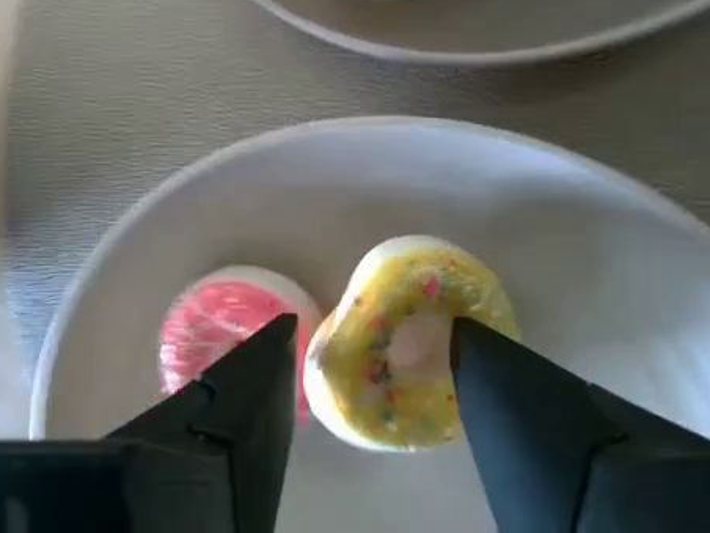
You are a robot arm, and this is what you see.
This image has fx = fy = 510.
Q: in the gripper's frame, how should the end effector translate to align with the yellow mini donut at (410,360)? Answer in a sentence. You'd go 0.2 inches to the right and 0.0 inches down.
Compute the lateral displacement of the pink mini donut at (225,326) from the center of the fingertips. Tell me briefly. 1.5 inches to the left, more or less.
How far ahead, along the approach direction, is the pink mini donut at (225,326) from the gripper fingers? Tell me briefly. Close to 0.6 inches.
